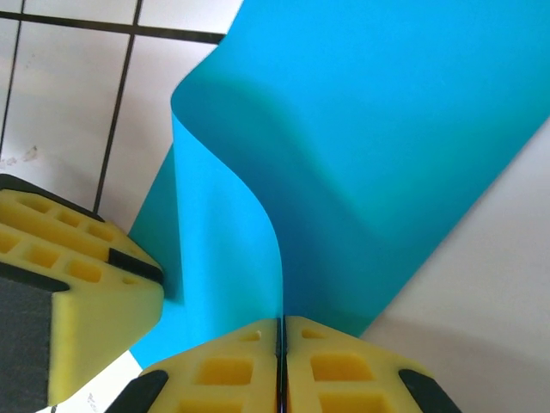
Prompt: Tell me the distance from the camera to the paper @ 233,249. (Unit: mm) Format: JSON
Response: {"answer_mm": 106}

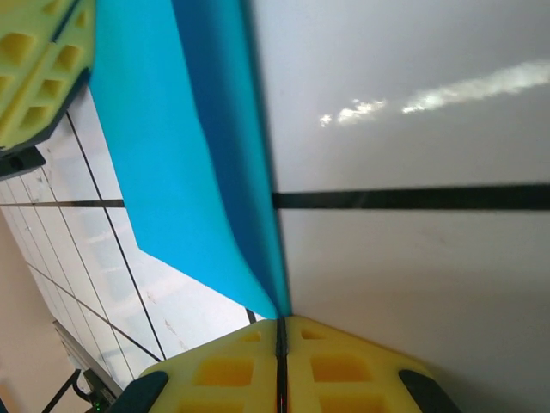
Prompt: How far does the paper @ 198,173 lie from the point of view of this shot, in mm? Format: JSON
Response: {"answer_mm": 96}

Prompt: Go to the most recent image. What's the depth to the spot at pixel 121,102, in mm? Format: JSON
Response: {"answer_mm": 113}

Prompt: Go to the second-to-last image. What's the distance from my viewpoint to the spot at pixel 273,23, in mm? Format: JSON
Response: {"answer_mm": 105}

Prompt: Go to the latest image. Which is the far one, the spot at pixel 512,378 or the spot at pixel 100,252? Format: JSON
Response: {"answer": "spot at pixel 100,252"}

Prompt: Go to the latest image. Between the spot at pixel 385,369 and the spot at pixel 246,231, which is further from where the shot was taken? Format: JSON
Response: {"answer": "spot at pixel 246,231"}

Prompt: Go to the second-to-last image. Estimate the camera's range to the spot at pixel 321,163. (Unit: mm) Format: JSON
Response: {"answer_mm": 95}

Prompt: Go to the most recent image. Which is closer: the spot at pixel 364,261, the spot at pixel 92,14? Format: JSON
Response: {"answer": "spot at pixel 364,261"}

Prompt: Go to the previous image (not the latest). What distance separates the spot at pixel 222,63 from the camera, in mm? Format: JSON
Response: {"answer_mm": 115}

